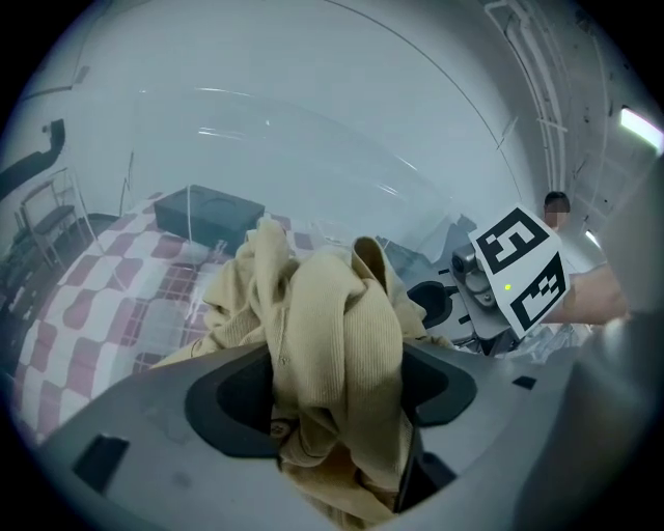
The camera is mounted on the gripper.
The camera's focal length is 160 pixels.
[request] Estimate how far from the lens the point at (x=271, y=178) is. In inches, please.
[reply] 18.5 inches
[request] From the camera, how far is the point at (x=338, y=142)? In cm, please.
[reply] 43.3 centimeters
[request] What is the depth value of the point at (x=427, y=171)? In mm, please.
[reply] 504 millimeters
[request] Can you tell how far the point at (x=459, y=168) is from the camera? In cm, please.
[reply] 49.5 centimeters
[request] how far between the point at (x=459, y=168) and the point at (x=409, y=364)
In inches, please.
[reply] 31.2 inches
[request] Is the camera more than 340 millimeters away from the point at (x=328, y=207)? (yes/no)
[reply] yes
